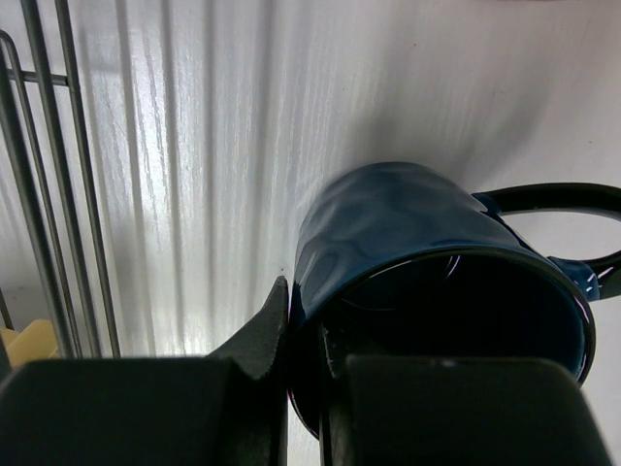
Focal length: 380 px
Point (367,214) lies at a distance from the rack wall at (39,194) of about 14.8 cm.
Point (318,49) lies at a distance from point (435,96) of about 5.1 cm.
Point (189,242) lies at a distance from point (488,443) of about 16.9 cm.
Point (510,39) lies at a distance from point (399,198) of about 8.4 cm.
